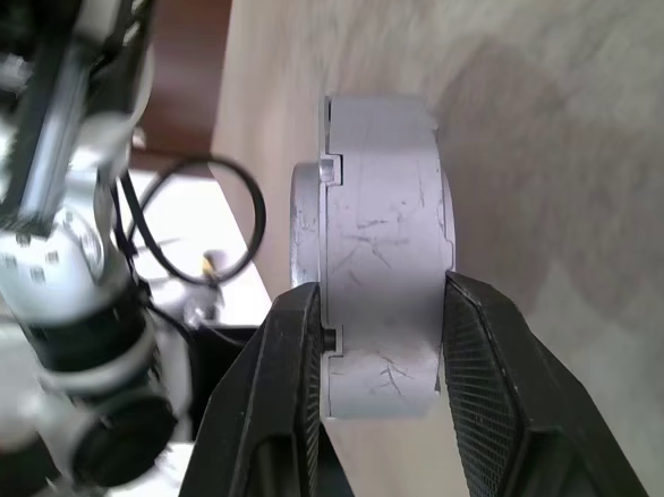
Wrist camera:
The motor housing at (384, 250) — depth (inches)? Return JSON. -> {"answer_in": 3.6}
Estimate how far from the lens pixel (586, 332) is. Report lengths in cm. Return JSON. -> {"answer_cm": 10.5}
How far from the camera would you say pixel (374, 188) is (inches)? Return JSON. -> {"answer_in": 3.8}
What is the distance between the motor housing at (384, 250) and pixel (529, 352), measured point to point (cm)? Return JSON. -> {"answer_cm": 3.5}
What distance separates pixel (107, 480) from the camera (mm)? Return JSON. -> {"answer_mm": 246}
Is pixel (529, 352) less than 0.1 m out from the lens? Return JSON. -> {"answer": true}
